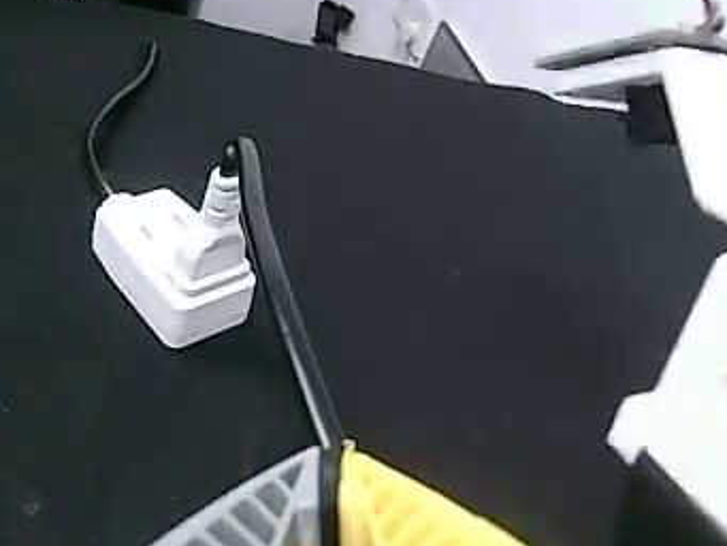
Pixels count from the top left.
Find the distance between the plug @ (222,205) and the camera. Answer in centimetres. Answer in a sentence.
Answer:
In this image, the depth of the plug @ (222,205) is roughly 25.5 centimetres.
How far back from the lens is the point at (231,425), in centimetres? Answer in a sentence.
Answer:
The point at (231,425) lies at roughly 26.4 centimetres from the camera.
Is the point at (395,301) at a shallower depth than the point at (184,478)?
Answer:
no
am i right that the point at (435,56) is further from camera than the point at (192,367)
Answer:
yes
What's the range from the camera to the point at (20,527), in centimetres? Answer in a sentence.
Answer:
Relative to the camera, the point at (20,527) sits at a depth of 22.1 centimetres.
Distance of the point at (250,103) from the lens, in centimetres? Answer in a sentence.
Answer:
The point at (250,103) sits 38.8 centimetres from the camera.
